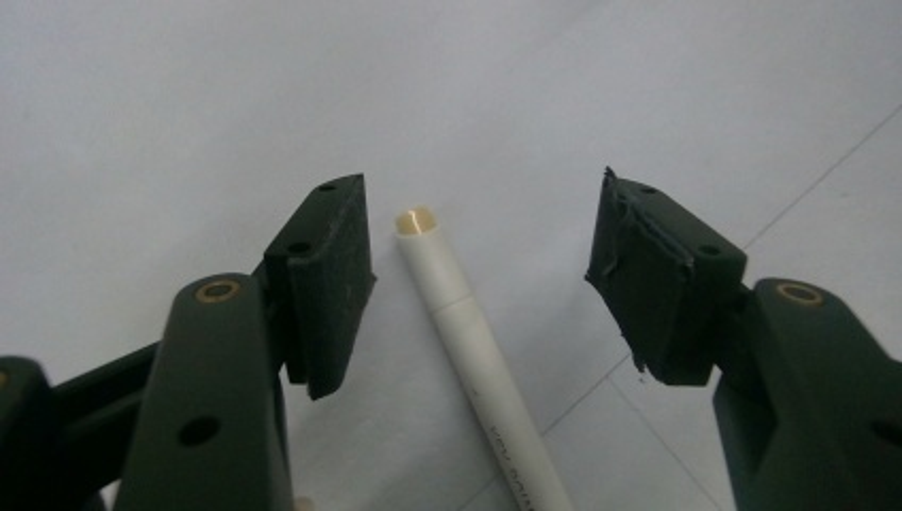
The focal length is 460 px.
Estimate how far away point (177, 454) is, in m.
0.050
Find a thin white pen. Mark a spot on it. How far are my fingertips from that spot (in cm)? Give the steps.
Where the fingertips would meet: pixel (471, 235), depth ≈ 10.8 cm
Thin white pen: pixel (479, 352), depth ≈ 12.6 cm
Ahead = object depth − fingertip depth = 12.6 − 10.8 = 1.8 cm
Right of the fingertips ≈ 0.3 cm
Down from the fingertips ≈ 3.1 cm
Distance = √(ahead² + right² + down²) = √(1.8² + 0.3² + 3.1²) = 3.6 cm
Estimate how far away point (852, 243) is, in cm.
13.9
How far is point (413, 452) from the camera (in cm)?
12.6
